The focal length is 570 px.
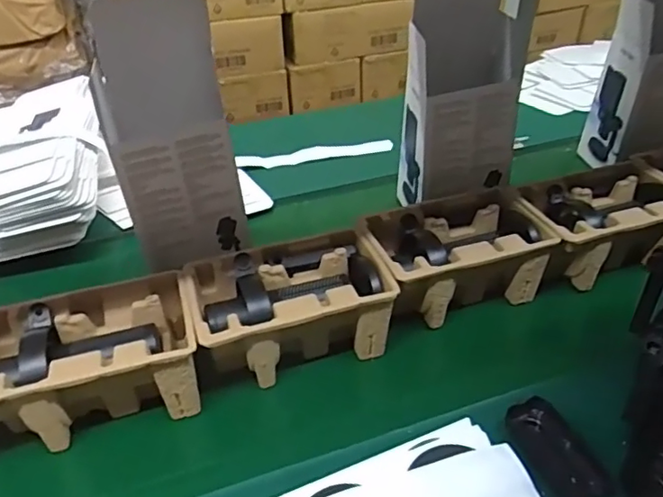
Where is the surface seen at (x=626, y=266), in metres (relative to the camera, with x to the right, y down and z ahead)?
(0.413, 0.024, 0.796)

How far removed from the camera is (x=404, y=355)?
699 mm

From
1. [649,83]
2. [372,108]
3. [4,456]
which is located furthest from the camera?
[372,108]

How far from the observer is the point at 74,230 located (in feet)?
2.839

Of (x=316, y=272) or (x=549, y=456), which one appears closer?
(x=549, y=456)

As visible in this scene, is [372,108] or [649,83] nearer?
[649,83]

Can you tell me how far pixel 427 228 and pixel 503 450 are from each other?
1.025 feet

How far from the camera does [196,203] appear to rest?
0.757 meters

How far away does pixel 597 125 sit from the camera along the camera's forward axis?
103.5cm

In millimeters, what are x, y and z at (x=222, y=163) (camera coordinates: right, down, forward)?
(-143, -112, 749)

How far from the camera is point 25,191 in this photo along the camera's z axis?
2.800 feet

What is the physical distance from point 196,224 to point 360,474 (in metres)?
0.415

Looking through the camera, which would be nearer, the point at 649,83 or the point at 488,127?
the point at 488,127

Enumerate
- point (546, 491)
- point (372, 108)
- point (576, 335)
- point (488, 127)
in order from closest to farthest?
1. point (546, 491)
2. point (576, 335)
3. point (488, 127)
4. point (372, 108)

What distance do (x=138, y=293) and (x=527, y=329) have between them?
48.7 centimetres

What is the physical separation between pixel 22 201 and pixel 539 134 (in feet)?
3.072

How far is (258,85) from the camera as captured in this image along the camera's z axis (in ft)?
6.150

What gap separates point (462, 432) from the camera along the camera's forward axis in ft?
1.712

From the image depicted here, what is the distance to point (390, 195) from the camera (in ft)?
3.236

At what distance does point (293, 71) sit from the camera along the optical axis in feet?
6.262

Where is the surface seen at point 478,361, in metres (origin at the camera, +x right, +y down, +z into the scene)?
(0.180, 0.138, 0.697)

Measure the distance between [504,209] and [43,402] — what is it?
598 millimetres

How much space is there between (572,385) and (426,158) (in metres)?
0.365
